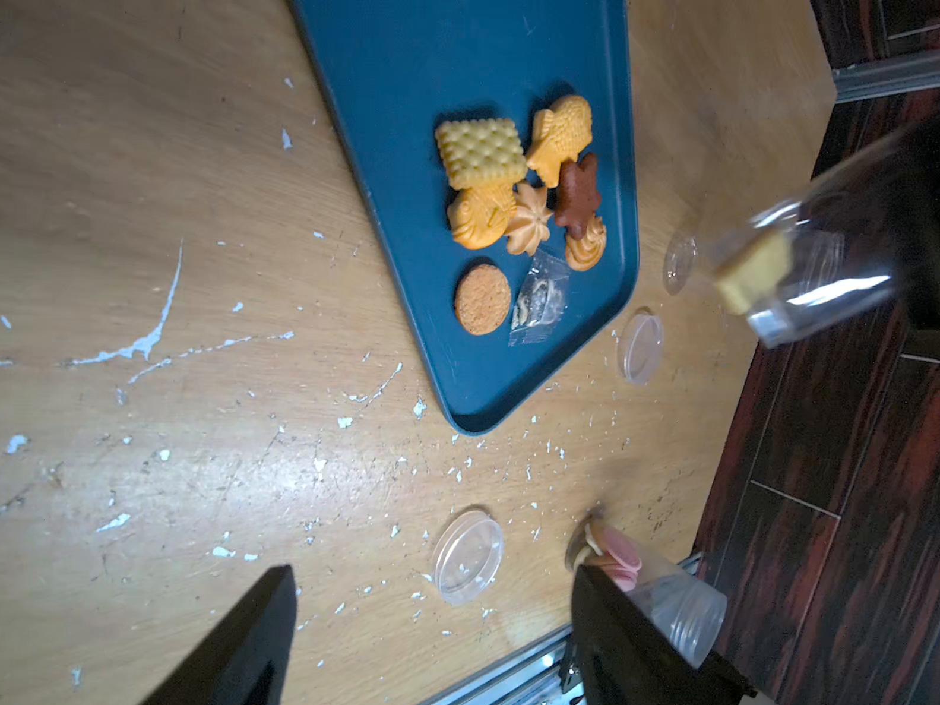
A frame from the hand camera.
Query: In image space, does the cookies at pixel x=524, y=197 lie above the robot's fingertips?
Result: yes
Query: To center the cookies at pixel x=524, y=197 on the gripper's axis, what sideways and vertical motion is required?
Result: 6 cm right; 6 cm up
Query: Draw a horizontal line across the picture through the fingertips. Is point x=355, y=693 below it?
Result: yes
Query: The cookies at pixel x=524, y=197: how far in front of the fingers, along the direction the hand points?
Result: approximately 20 cm
